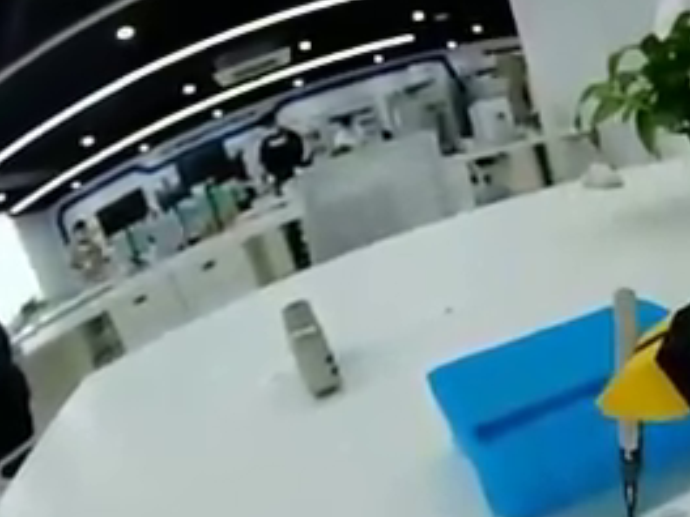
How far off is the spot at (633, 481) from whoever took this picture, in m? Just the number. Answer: 0.22
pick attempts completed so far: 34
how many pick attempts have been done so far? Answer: 34 pick attempts have been done so far.
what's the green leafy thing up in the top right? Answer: a plant
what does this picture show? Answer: a yellow gripper holding a pen-like tool near a blue box on a white table, in an office-like room.
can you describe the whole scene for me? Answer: it's a tilted, blurry view across a white table with a blue box, a small grey object standing upright and a yellow gripper holding a thin pen-like tool. behind it is an office-like room with counters, screens and a person in dark clothes. the ceiling is dark with long strips of light and small round lights.
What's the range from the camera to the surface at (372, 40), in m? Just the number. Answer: 4.62
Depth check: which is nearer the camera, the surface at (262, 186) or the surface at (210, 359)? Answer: surface at (210, 359)
